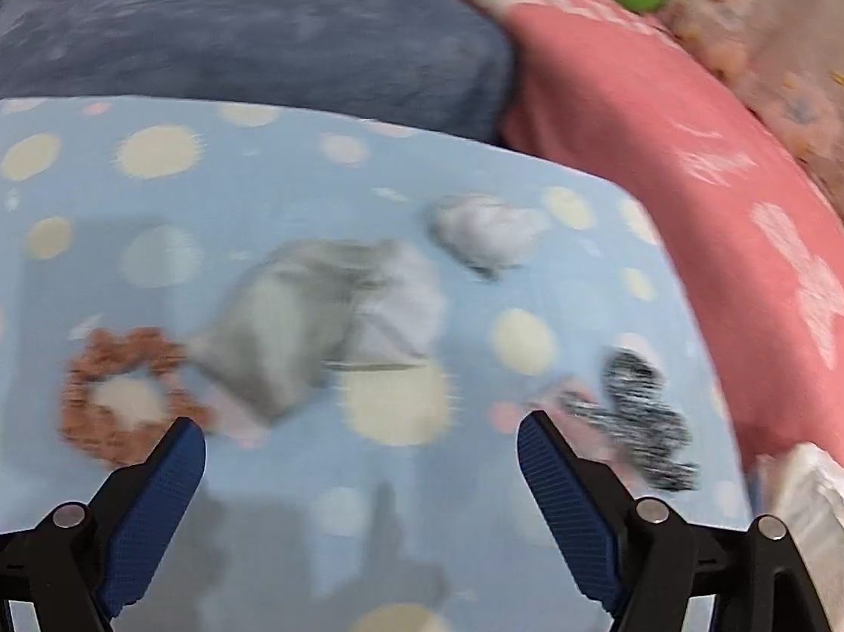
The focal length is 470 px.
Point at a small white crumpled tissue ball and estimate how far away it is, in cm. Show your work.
Pixel: (482, 231)
Edge pixels: (429, 216), (530, 250)
Size in the image = √((530 − 429)² + (250 − 216)²) = 107 px
True size ≈ 6.9 cm
Distance from the camera = focal length × true size ÷ size in the image = 470 × 6.9 ÷ 107 = 30.3 cm
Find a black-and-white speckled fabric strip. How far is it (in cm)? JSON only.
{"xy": [641, 420], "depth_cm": 25.0}
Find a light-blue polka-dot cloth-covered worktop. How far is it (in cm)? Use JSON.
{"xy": [282, 563], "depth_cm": 18.2}
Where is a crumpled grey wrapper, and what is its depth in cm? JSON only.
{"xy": [282, 322], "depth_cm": 21.6}
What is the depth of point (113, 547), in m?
0.066
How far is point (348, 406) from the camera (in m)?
0.231
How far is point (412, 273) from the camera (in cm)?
22.8
